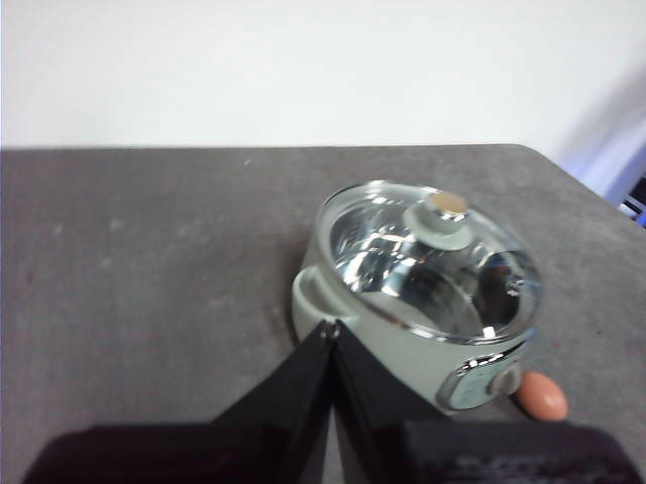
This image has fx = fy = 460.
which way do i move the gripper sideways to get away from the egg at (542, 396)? Left
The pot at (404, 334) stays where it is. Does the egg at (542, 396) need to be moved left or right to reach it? Left
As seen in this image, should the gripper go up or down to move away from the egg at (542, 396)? Up
